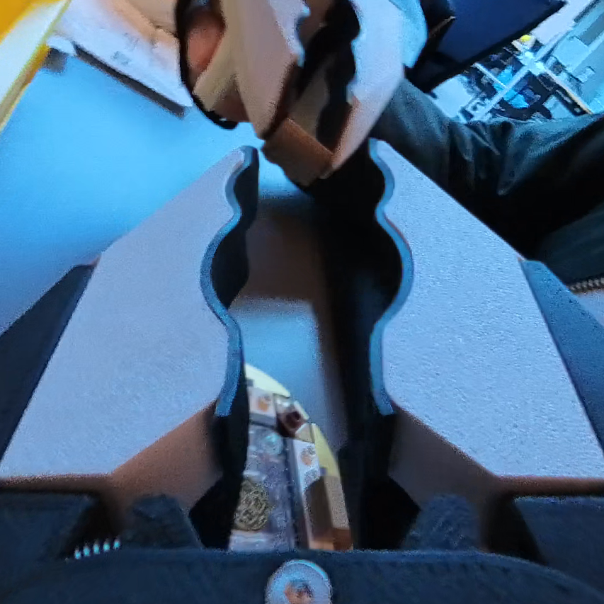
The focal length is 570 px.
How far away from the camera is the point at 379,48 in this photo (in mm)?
188

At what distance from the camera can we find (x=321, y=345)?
325mm

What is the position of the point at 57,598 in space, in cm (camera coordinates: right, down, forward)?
(-2.1, 2.5, 5.7)

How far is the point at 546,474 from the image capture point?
0.068m

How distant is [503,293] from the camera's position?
0.088 m

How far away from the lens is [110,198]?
0.286m

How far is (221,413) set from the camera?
7.5cm

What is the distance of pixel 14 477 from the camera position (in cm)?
6.9

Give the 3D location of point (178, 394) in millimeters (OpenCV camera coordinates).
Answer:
(-15, 10, 76)

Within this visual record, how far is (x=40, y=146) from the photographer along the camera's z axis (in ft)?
0.909

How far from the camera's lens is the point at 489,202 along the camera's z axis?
0.433 m
